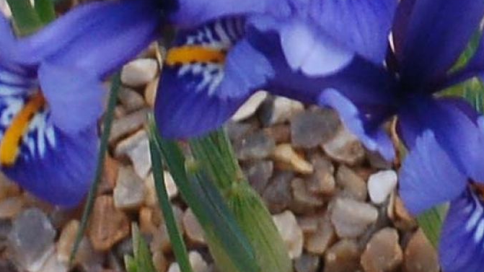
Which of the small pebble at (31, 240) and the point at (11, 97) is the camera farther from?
the small pebble at (31, 240)
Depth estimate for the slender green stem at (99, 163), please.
30.6 cm
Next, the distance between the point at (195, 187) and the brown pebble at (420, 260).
6.4 cm
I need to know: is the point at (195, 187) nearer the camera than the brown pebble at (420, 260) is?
yes
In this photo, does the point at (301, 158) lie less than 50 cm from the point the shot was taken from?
yes
